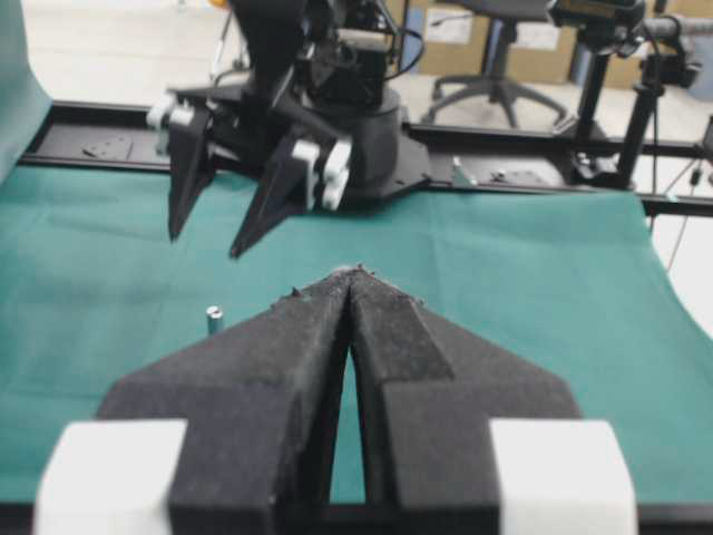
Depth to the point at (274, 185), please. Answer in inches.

It's roughly 16.3 inches from the lens.

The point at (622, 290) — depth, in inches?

It's 23.7 inches away.

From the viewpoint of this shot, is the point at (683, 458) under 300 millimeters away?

No.

